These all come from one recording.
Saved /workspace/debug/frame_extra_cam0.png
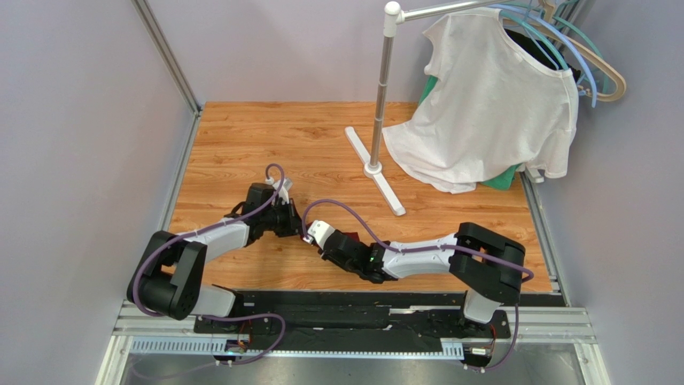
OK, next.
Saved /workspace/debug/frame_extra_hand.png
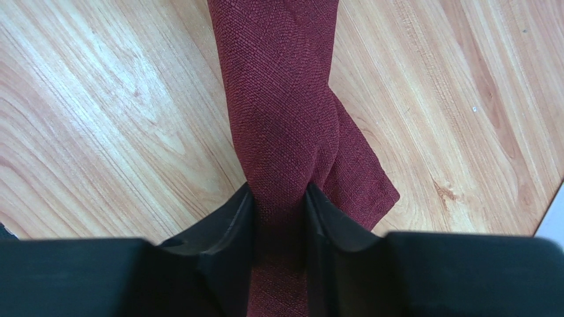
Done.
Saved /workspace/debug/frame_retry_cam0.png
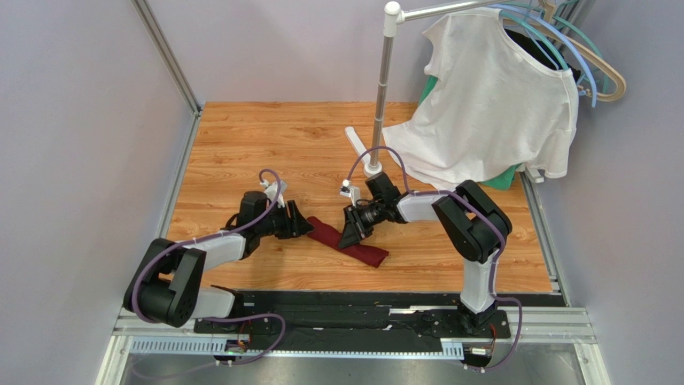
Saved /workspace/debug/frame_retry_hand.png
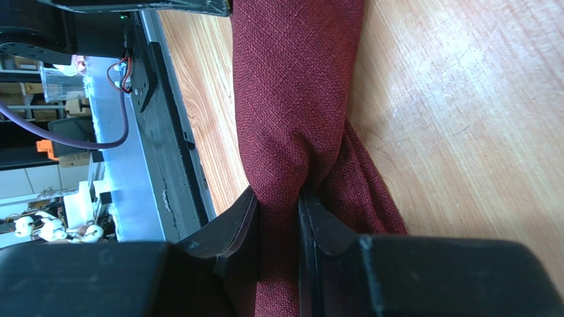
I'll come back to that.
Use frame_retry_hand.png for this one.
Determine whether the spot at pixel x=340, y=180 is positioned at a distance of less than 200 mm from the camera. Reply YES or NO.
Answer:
YES
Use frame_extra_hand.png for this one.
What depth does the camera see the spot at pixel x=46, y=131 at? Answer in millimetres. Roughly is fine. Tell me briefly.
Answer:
About 127 mm.
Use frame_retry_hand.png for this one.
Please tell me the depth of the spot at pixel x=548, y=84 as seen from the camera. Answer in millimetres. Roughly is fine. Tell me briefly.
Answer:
It's 76 mm away.
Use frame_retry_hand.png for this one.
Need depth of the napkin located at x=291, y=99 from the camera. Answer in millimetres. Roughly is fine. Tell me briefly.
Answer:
That's 112 mm.
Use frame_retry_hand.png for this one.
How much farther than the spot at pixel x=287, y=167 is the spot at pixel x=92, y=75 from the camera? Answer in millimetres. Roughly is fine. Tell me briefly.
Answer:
About 596 mm.
